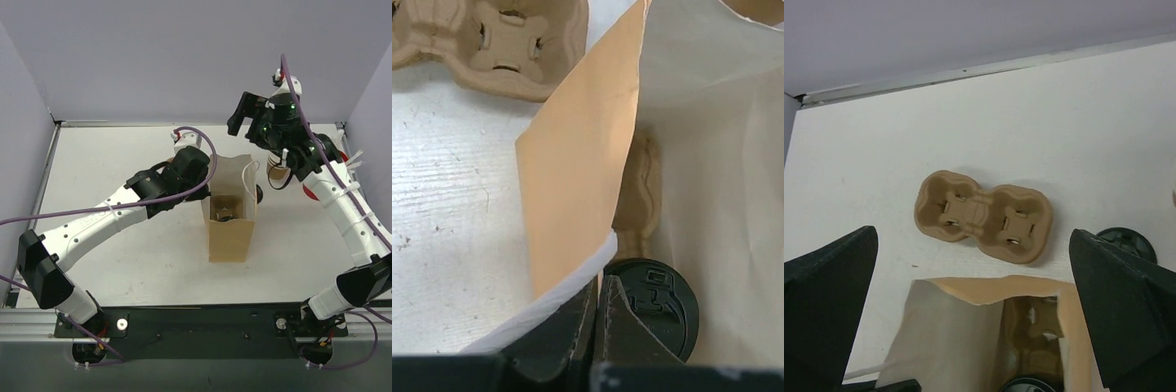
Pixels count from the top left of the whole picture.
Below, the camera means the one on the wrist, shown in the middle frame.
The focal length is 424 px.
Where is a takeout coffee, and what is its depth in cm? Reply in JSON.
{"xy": [652, 307], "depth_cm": 28.9}
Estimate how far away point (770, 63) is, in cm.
20.0
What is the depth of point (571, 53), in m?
0.32
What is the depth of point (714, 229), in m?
0.29
